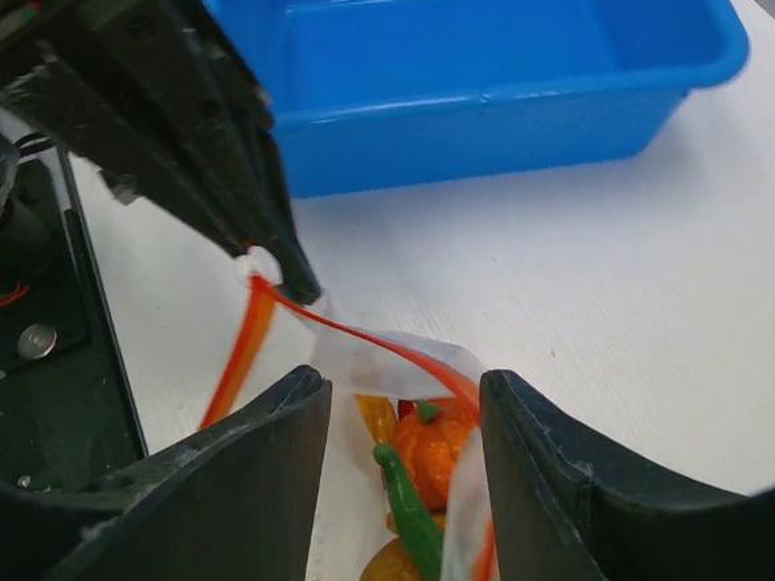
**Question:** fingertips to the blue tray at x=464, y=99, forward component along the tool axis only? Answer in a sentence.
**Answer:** The fingertips would draw even with the blue tray at x=464, y=99 after a forward move of 270 millimeters.

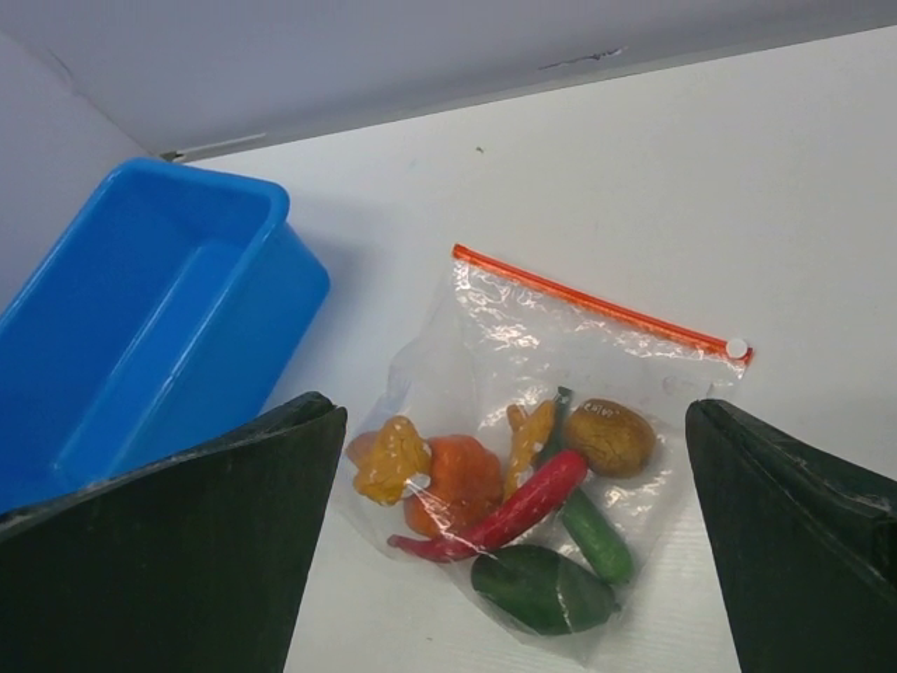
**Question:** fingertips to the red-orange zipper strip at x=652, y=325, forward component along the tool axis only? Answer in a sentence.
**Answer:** The fingertips would draw even with the red-orange zipper strip at x=652, y=325 after a forward move of 242 millimeters.

